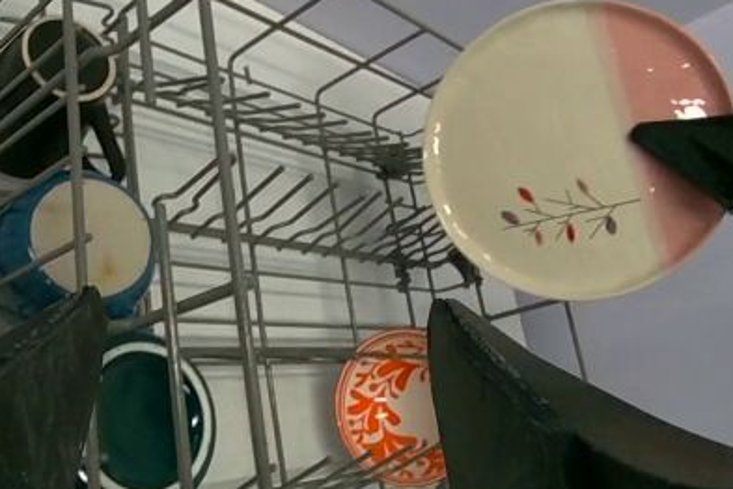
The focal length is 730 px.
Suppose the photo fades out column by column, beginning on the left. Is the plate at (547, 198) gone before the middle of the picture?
no

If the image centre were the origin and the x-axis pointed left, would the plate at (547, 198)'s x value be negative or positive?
negative

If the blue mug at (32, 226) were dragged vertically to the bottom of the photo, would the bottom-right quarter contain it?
no

